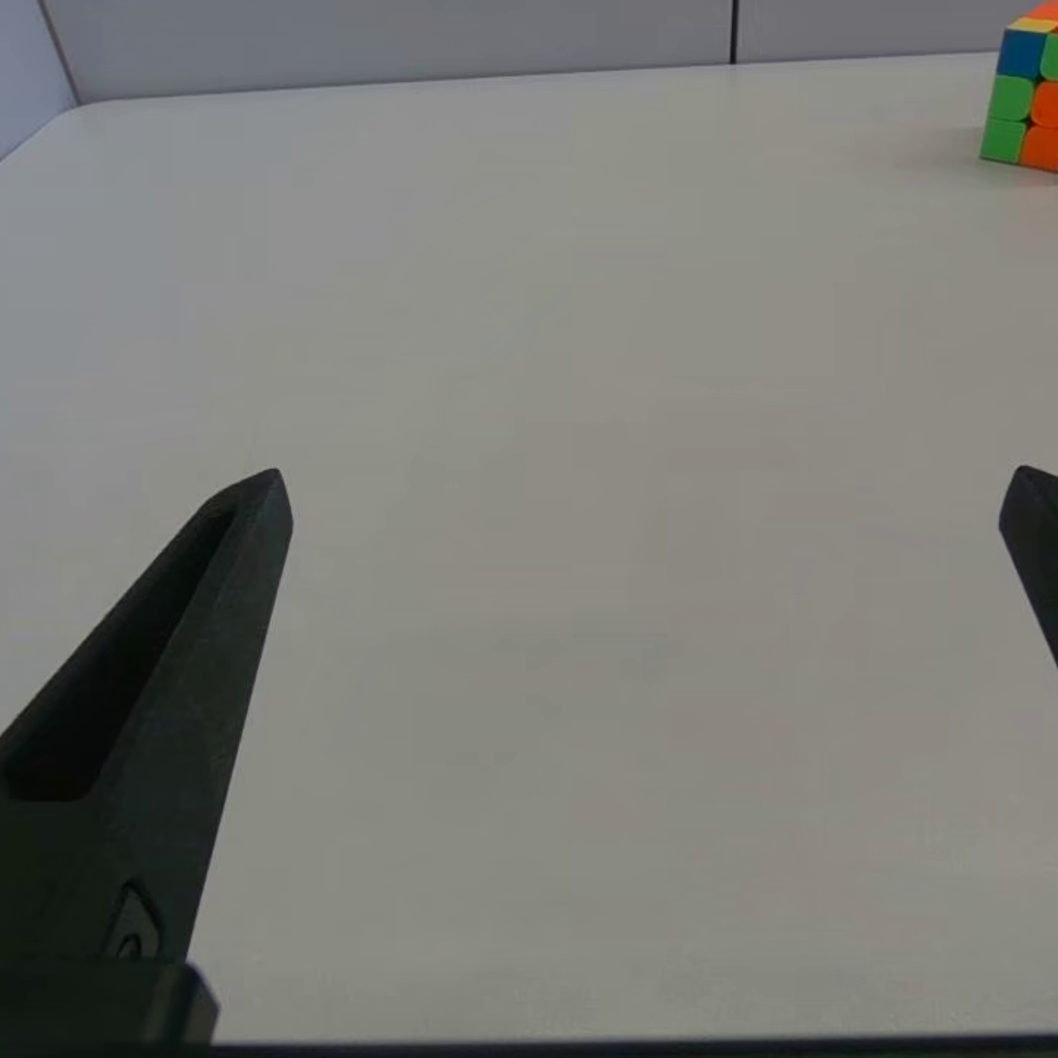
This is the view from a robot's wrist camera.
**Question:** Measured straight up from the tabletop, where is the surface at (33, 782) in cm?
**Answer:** 10.9

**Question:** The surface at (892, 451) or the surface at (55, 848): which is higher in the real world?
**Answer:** surface at (55, 848)

